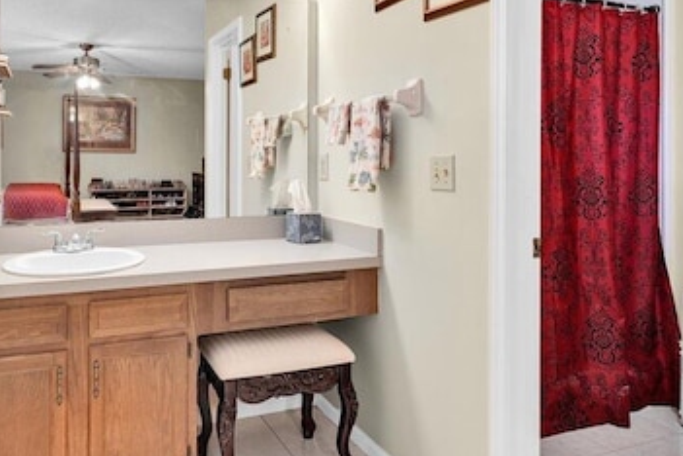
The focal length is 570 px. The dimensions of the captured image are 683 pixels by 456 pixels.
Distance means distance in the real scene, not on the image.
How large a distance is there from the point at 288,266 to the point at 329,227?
1.82 feet

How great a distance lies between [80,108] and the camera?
2.21 m

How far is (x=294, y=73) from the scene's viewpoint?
261cm

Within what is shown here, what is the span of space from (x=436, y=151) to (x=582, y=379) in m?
1.41

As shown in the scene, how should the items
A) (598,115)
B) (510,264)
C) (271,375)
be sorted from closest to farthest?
(510,264)
(271,375)
(598,115)

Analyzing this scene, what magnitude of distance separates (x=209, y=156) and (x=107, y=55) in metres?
0.62

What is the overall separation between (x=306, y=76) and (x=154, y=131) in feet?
2.50

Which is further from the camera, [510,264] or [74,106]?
[74,106]

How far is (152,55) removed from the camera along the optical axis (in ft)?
7.63

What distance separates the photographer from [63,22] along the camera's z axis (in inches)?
84.0

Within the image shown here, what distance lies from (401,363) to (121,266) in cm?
108

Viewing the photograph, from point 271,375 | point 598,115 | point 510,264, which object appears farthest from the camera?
point 598,115

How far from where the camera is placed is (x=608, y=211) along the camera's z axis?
2717 mm

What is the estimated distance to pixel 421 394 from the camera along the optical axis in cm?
210

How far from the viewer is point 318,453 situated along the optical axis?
2.44 meters

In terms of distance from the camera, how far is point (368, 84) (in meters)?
2.27

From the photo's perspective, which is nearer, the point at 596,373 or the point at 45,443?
the point at 45,443

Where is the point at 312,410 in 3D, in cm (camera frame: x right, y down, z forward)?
(-15, 80, 267)

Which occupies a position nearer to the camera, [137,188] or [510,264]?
[510,264]

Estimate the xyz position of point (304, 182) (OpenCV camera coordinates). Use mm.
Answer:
(-186, -222, 2664)

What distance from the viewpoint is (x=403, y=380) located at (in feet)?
7.22

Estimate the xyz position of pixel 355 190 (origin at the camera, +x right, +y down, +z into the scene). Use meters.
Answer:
(0.04, -0.16, 2.31)

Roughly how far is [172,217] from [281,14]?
3.49 feet
